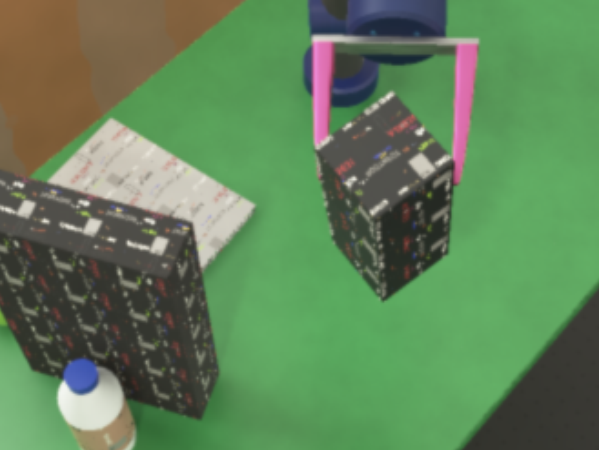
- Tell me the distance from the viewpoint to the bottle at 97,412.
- Roughly 41 in from the viewpoint.
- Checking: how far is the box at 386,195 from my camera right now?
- 29 in or so.
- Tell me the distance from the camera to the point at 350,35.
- The depth is 35 in.
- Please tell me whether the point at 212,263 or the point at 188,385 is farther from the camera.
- The point at 212,263 is further away.
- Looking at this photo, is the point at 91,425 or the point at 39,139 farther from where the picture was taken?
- I'd go with the point at 39,139.
